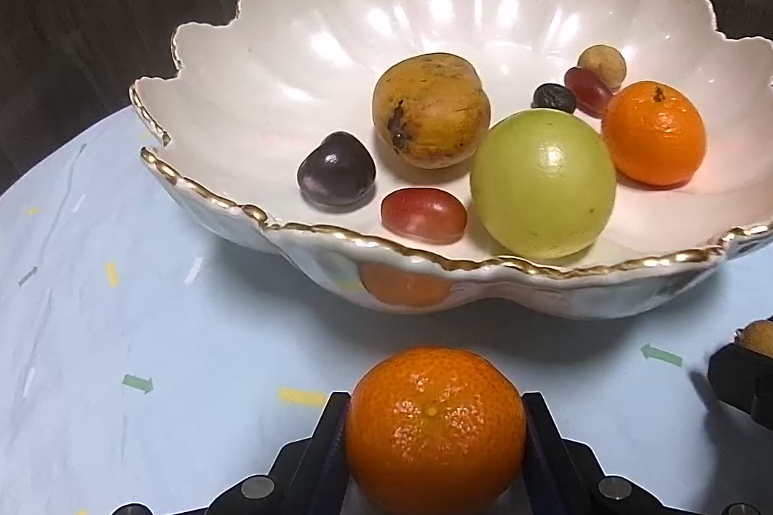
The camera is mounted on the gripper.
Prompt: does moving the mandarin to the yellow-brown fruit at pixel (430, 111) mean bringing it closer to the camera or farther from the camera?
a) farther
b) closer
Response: a

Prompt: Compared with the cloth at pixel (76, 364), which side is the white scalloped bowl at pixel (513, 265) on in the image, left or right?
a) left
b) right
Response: b

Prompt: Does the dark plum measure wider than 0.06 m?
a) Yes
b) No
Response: b

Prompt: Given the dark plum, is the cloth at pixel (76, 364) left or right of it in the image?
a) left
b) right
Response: a

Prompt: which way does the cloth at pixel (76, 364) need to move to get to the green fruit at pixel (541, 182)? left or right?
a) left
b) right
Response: b

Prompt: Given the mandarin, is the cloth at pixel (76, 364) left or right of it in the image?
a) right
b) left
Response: b

